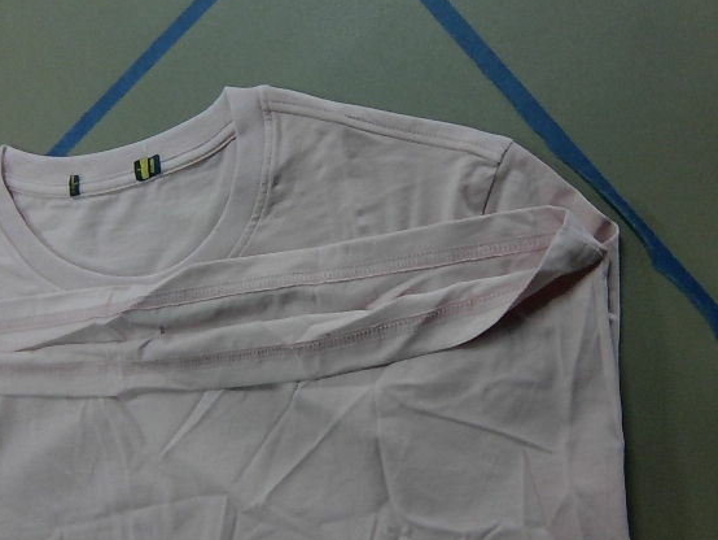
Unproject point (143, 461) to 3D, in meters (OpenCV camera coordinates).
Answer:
(-0.121, 0.107, 0.340)

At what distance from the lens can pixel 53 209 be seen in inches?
14.18

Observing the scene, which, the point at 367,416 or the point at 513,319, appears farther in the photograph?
the point at 367,416

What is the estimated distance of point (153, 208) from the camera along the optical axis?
34.1 cm

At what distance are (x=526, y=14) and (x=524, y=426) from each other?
0.638 feet

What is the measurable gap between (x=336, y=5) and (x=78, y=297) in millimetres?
221

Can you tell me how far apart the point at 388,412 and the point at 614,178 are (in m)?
0.155

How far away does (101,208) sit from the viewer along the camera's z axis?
13.81 inches

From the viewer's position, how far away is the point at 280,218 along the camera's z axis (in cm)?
31.9

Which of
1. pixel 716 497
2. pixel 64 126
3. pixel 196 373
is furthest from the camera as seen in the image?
pixel 64 126

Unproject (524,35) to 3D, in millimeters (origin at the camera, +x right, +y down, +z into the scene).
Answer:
(79, -111, 281)

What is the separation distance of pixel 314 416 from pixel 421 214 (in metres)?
0.117

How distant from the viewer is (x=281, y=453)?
0.318 metres

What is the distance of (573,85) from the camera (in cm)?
27.5

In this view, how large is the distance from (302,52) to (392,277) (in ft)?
0.419

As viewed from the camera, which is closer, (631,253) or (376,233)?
(631,253)

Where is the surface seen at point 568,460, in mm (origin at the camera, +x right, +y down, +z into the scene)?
(96, 87, 275)

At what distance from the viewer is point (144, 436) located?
341 millimetres

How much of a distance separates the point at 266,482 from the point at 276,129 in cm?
18.7

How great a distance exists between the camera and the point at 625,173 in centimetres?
26.9

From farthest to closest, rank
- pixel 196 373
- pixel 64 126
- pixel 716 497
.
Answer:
pixel 64 126, pixel 196 373, pixel 716 497

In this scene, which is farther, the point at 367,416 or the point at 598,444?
the point at 367,416

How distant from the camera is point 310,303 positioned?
31.3 centimetres
